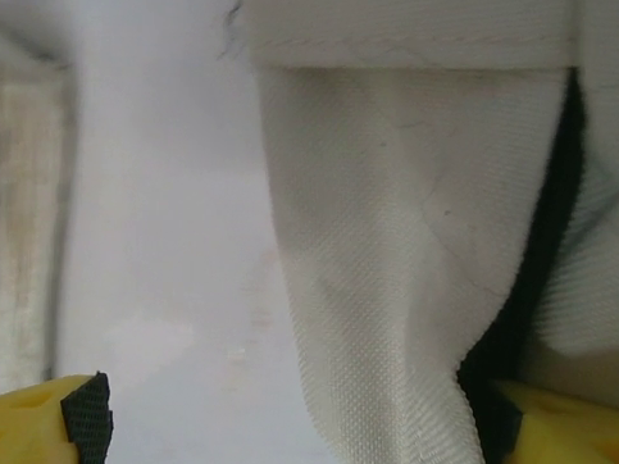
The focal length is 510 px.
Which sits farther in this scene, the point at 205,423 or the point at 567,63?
the point at 205,423

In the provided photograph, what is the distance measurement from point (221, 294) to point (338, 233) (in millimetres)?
58

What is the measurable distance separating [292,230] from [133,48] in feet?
0.23

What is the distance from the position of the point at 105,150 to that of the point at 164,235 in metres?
0.03

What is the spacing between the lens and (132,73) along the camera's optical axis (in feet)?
0.41

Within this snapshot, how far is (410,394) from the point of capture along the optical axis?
8.3 cm

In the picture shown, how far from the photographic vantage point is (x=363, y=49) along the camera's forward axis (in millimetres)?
76

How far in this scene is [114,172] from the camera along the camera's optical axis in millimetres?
141

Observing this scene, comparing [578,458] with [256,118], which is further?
[256,118]

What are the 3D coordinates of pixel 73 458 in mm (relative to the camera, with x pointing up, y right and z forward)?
(-36, -38, 79)

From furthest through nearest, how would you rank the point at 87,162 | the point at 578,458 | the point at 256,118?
the point at 87,162, the point at 256,118, the point at 578,458

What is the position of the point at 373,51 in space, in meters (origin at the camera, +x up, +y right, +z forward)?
(0.027, 0.010, 0.075)

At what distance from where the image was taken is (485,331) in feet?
0.25

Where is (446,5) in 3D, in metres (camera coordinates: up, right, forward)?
(0.031, 0.019, 0.070)

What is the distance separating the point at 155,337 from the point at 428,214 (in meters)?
0.11

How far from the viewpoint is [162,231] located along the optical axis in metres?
0.14

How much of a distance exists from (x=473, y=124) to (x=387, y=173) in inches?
0.60

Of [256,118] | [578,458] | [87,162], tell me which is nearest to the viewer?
[578,458]

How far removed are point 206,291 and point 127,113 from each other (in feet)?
0.17

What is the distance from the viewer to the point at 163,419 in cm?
17.2

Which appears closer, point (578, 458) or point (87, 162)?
point (578, 458)

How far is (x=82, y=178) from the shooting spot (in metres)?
0.15

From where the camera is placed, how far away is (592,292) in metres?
0.07
